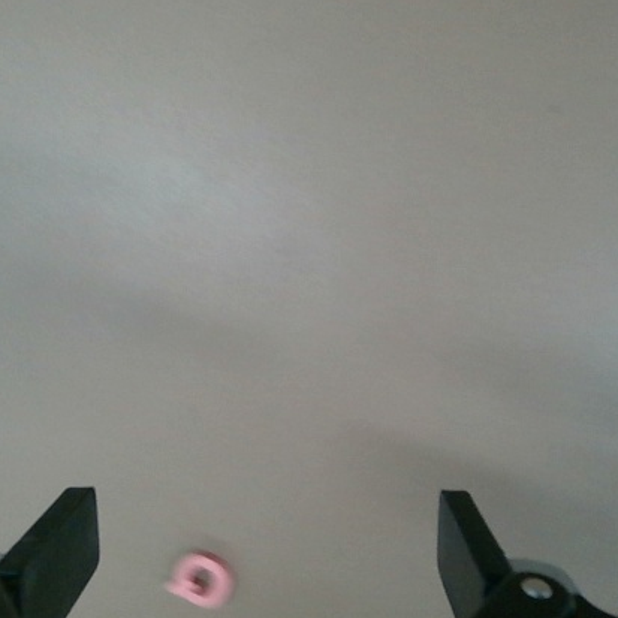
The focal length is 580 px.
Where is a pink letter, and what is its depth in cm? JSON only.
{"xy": [202, 582], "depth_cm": 37.1}
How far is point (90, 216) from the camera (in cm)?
37.5
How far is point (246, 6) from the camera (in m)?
0.355
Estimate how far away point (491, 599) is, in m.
0.103
